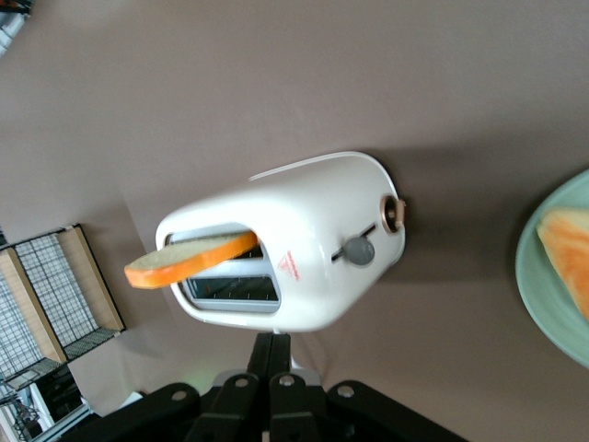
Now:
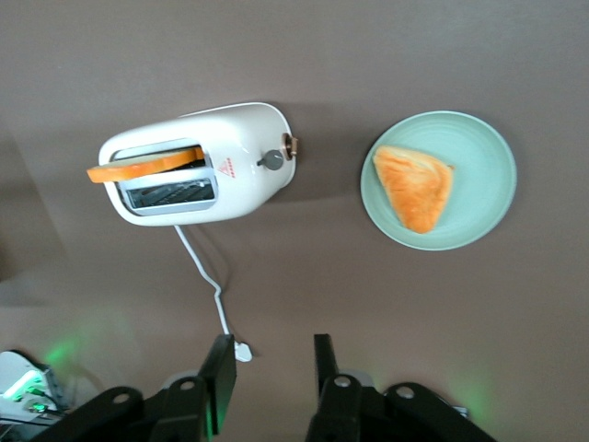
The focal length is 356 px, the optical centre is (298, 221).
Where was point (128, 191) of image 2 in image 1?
[187, 279]
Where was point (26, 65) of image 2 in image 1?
[128, 132]
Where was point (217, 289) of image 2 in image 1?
hidden
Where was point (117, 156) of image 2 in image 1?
[171, 238]
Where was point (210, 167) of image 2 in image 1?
[268, 261]
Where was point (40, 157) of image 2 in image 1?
[145, 218]
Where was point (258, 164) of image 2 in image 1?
[333, 259]
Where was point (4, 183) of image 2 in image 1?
[122, 242]
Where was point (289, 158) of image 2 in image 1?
[393, 231]
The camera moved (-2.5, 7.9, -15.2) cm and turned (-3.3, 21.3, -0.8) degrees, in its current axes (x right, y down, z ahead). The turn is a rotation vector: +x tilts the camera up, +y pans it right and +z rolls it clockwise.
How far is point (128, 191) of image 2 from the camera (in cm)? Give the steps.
In image 1: (187, 279)
Lens distortion: small
With the camera's turn undone = (187, 279) rotated by (3.3, -21.3, 0.8) degrees = (15, 265)
Parallax in x = 15 - 128 = -113 px
Pixels from centre = 15 - 298 = -283 px
Depth = (focal length × move right - pixels from centre × move ahead) / parallax = (356 × (-2.5) - (-283) × (-15.2)) / (-113) = (-890 - 4301.6) / (-113) = -5191.6 / (-113) = 45.9 cm
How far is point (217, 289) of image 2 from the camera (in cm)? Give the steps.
In image 1: hidden, so can't triangulate
Depth by eye ≈ 68.5 cm
